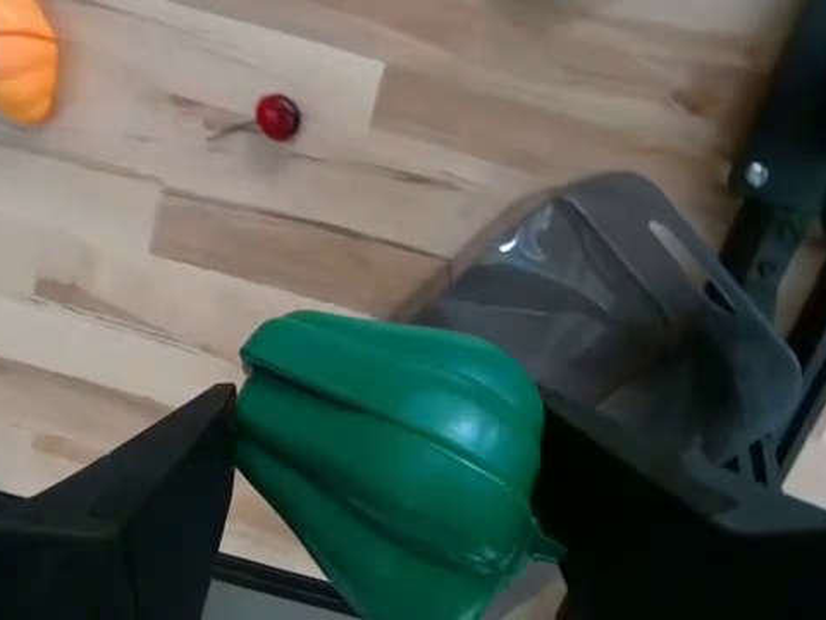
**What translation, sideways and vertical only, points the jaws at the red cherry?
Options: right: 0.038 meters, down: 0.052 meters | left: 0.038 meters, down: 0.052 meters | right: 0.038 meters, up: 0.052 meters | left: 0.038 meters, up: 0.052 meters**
left: 0.038 meters, up: 0.052 meters

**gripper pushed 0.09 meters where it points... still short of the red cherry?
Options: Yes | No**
Yes

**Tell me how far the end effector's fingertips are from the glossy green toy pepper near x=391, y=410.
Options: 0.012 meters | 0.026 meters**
0.026 meters

